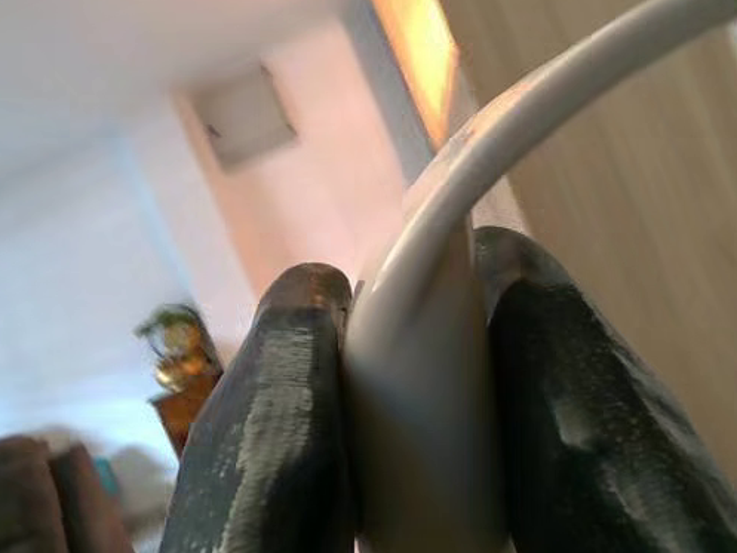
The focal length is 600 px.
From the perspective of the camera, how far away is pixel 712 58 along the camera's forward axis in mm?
1054

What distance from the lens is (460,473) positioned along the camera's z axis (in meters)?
0.069

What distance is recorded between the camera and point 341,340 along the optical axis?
0.070m

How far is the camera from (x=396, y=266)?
0.209 ft

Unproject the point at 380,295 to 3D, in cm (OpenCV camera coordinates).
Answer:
(0.1, 0.2, 6.4)

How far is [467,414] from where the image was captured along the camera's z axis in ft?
0.221

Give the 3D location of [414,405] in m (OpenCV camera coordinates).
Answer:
(0.005, 0.014, 0.067)

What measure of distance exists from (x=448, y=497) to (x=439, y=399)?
0.49 inches

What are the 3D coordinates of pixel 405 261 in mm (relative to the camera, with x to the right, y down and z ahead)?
(4, -2, 63)

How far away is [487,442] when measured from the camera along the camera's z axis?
2.69 inches

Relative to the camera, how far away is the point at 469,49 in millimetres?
1112

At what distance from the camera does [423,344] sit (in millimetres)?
65

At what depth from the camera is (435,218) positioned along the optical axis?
64mm

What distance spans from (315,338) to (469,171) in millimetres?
25
